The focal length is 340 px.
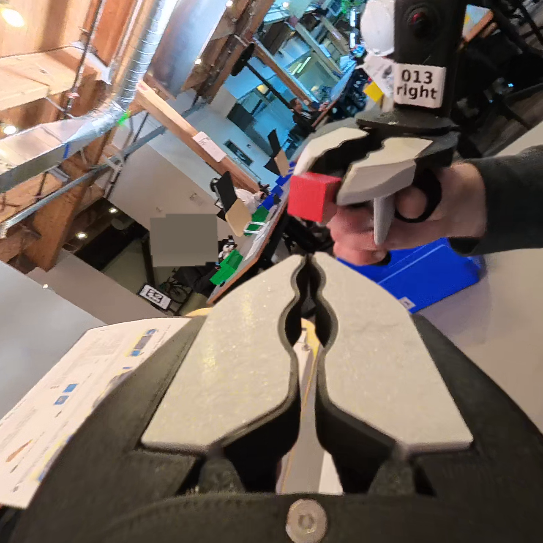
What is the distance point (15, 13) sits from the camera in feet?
10.269

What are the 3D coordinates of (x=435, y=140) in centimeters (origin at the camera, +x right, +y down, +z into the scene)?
(11.0, -8.6, 21.7)

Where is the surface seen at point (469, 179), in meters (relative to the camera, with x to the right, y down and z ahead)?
(0.170, -0.078, 0.274)

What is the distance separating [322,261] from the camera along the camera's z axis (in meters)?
0.118

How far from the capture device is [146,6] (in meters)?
3.557

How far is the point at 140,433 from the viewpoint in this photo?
0.067 meters

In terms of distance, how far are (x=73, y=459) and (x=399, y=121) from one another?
0.260 meters

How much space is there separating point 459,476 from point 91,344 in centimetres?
66.0

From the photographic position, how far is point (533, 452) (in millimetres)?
55

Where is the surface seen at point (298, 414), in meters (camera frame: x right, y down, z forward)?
(0.007, 0.032, 0.075)

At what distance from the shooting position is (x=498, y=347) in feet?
1.350

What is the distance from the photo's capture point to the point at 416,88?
25.2 centimetres

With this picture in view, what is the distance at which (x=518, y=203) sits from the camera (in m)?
0.279

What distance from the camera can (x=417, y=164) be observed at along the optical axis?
191mm
